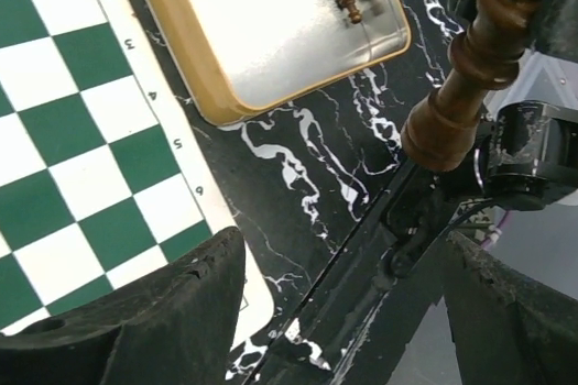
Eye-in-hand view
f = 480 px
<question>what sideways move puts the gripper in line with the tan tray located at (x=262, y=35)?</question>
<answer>Left 6.7cm</answer>
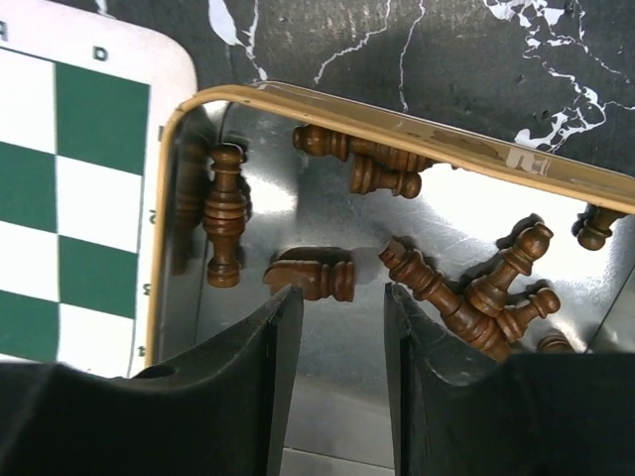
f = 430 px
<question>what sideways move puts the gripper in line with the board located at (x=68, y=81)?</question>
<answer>Left 10.5cm</answer>
